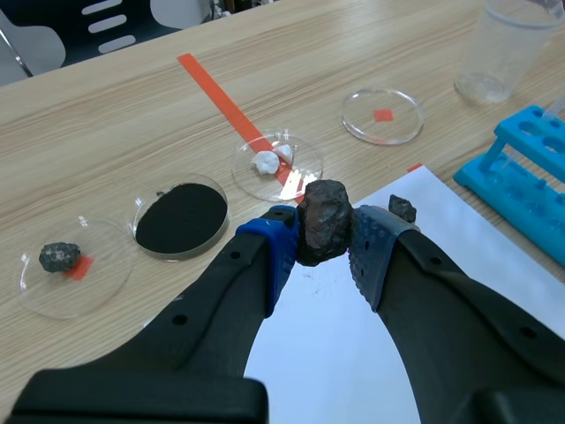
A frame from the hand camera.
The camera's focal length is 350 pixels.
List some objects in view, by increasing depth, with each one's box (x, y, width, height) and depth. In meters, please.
- white paper sheet: [245, 167, 320, 257]; 0.238 m
- clear petri dish: [15, 216, 119, 103]; 0.282 m
- clear petri dish: [128, 174, 101, 87]; 0.290 m
- blue test tube rack: [454, 106, 111, 160]; 0.300 m
- white rock: [252, 151, 28, 24]; 0.325 m
- clear petri dish: [232, 129, 91, 72]; 0.326 m
- clear plastic cup: [455, 0, 109, 102]; 0.335 m
- white rock: [274, 144, 19, 21]; 0.335 m
- clear petri dish: [342, 89, 82, 56]; 0.380 m

